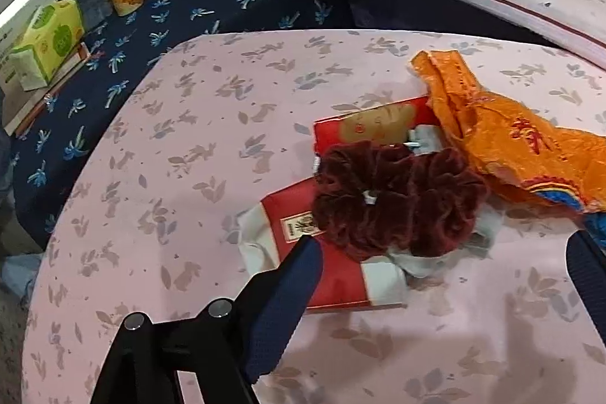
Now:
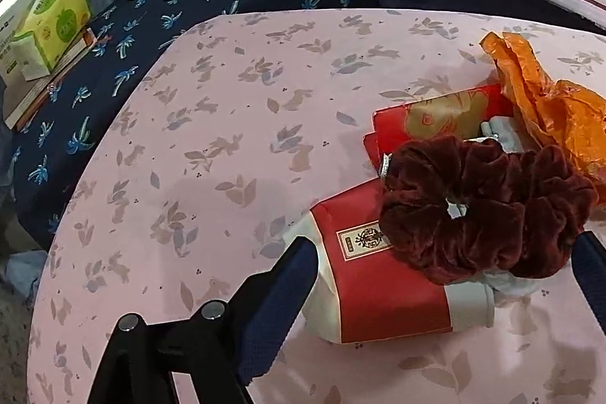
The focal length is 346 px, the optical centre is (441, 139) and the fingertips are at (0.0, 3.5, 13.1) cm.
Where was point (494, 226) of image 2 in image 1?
[387, 210]
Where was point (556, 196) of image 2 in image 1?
[444, 189]
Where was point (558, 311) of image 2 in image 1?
[475, 297]
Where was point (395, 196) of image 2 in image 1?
[321, 189]
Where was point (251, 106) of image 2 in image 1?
[225, 118]
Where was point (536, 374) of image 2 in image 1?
[452, 352]
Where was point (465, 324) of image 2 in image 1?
[383, 300]
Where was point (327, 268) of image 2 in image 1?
[274, 249]
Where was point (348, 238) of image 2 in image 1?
[289, 224]
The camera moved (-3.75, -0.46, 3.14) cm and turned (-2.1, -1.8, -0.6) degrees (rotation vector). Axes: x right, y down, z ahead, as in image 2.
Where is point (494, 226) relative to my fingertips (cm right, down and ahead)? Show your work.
In image 1: (387, 210)
Lens distortion: small
With the camera's turn undone = (387, 210) rotated by (2.1, 1.8, 0.6) degrees = (398, 196)
Shift in x = 398 − 494 = -96 px
Pixels from centre = 398 − 441 = -43 px
Depth = (focal length × move right − pixels from centre × move ahead) ÷ shift = (346 × (-3.75) − (-43) × 3.14) ÷ (-96) = (-1297.5 − (-135.02)) ÷ (-96) = -1162.48 ÷ (-96) = 12.1 cm
Right of the camera = (x − centre x) × depth ÷ focal length = (494 − 441) × 12.1 ÷ 346 = 1.9 cm
Down from the camera = (y − centre y) × depth ÷ focal length = (226 − 139) × 12.1 ÷ 346 = 3.0 cm
Offset = (right, down, depth) − fingertips = (1.9, 3.0, 12.1) − (0.0, 3.5, 13.1) = (1.9, -0.5, -1.0) cm
Would the fingertips close on that exact spot? yes
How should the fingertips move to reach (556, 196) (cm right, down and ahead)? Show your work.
In image 1: (444, 189)
Lens distortion: small
With the camera's turn undone = (444, 189) rotated by (2.1, 1.8, 0.6) degrees = (454, 176)
Shift in x = 454 − 556 = -102 px
Pixels from centre = 454 − 441 = 13 px
Depth = (focal length × move right − pixels from centre × move ahead) ÷ shift = (346 × (-3.75) − 13 × 3.14) ÷ (-102) = (-1297.5 − 40.82) ÷ (-102) = -1338.32 ÷ (-102) = 13.1 cm
Right of the camera ≈ 4.6 cm
Down from the camera ≈ 2.3 cm
Offset = (right, down, depth) − fingertips = (4.6, 2.3, 13.1) − (0.0, 3.5, 13.1) = (4.6, -1.2, 0.0) cm
Would the fingertips close on that exact spot? maybe
